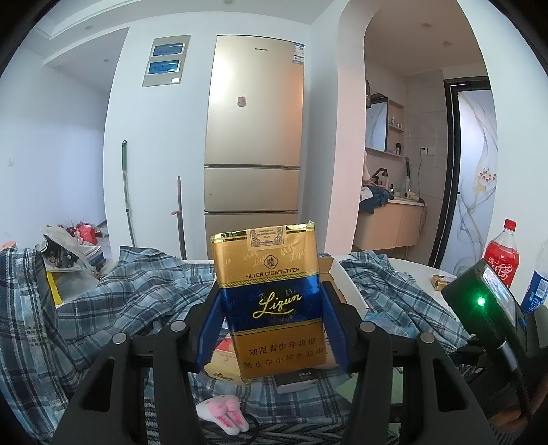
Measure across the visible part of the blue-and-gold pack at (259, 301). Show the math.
True span ~ 5.2 cm
Endpoints: (223, 307), (320, 293)
Span in pixels = sqrt((320 - 223)**2 + (307 - 293)**2) = 98 px
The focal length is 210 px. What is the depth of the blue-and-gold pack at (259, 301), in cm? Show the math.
Depth = focal length * true span / span in pixels = 210 * 5.2 / 98 = 11.1 cm
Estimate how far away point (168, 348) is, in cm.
6.2
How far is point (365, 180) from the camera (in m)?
1.39
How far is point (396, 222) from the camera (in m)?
1.51
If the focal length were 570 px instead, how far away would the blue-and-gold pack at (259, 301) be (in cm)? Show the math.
Depth = focal length * true span / span in pixels = 570 * 5.2 / 98 = 30.2 cm
